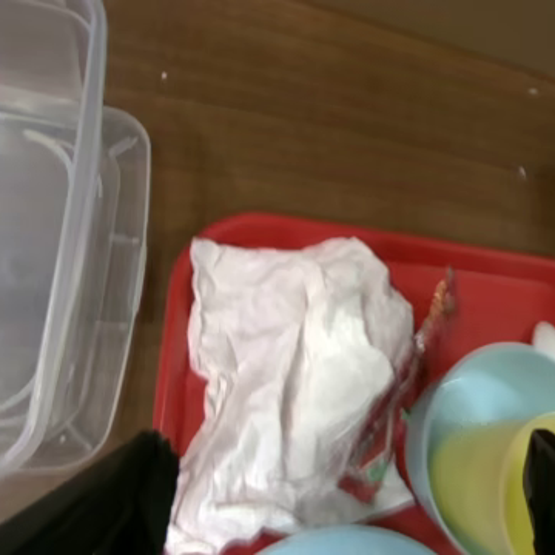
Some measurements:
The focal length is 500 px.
To line up with the light blue bowl at (506, 384), the gripper must shift right.
The range from the camera to the light blue bowl at (506, 384) is 31cm.
